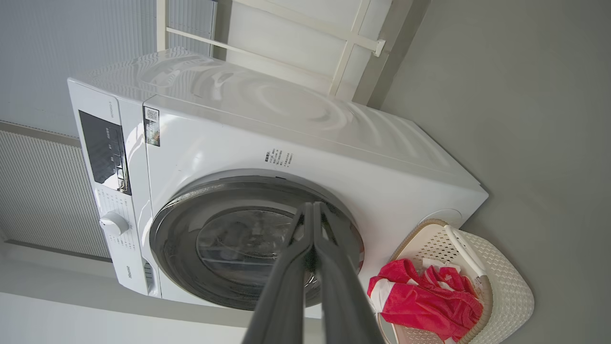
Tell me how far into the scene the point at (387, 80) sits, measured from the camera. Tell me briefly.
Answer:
1122 mm, roughly.
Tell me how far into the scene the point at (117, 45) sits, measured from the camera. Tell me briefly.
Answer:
1076 mm, roughly.
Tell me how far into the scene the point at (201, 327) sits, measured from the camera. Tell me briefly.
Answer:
1586 mm, roughly.
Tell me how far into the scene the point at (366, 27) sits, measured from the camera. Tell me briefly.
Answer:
1222 mm, roughly.
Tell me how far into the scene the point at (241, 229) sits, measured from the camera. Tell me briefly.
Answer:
558 mm, roughly.
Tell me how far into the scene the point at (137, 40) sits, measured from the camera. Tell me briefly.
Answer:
1080 mm, roughly.
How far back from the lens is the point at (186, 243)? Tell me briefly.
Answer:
It's about 545 mm away.
